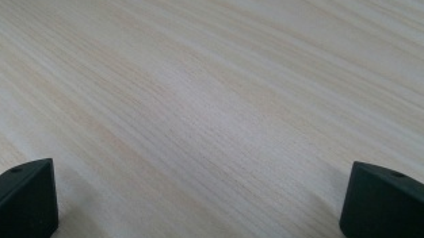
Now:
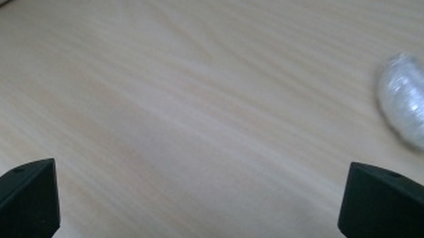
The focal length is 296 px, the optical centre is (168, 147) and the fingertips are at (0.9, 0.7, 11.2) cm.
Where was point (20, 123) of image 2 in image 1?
[35, 53]
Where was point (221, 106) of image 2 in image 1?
[272, 44]
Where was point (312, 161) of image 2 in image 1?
[386, 108]
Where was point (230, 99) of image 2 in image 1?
[284, 37]
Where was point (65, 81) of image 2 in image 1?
[88, 12]
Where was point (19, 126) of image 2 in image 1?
[33, 56]
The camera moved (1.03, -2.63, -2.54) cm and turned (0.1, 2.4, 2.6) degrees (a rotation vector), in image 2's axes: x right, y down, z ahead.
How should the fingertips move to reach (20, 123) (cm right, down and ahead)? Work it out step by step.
Match in image 1: (35, 53)
Lens distortion: small
Corrected for the turn = (35, 53) rotated by (-0.1, -2.4, -2.6) degrees = (16, 58)
Shift in y = 58 - 123 = -65 px
Pixels from centre = 58 - 147 = -89 px
Depth = (focal length * move down - pixels from centre * move ahead) / shift = (296 * (-2.63) - (-89) * (-2.54)) / (-65) = (-778.48 - 226.06) / (-65) = -1004.54 / (-65) = 15.5 cm
Right of the camera = (x - centre x) * depth / focal length = (20 - 168) * 15.5 / 296 = -7.8 cm
Down from the camera = (y - centre y) * depth / focal length = (123 - 147) * 15.5 / 296 = -1.3 cm
From the fingertips = (right, down, depth) - fingertips = (-7.8, -1.3, 15.5) - (0.9, 0.7, 11.2) = (-8.7, -2.0, 4.3) cm
Between the fingers? no
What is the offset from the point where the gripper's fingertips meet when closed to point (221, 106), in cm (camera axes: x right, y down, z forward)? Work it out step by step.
Match in image 1: (272, 44)
Lens distortion: small
Corrected for the turn = (272, 44) rotated by (-0.1, -2.4, -2.6) degrees = (254, 42)
Shift in y = 42 - 106 = -64 px
Pixels from centre = 42 - 147 = -105 px
Depth = (focal length * move down - pixels from centre * move ahead) / shift = (296 * (-2.63) - (-105) * (-2.54)) / (-64) = (-778.48 - 266.7) / (-64) = -1045.18 / (-64) = 16.3 cm
Right of the camera = (x - centre x) * depth / focal length = (221 - 168) * 16.3 / 296 = 2.9 cm
Down from the camera = (y - centre y) * depth / focal length = (106 - 147) * 16.3 / 296 = -2.3 cm
From the fingertips = (right, down, depth) - fingertips = (2.9, -2.3, 16.3) - (0.9, 0.7, 11.2) = (2.0, -3.0, 5.1) cm
Between the fingers? no
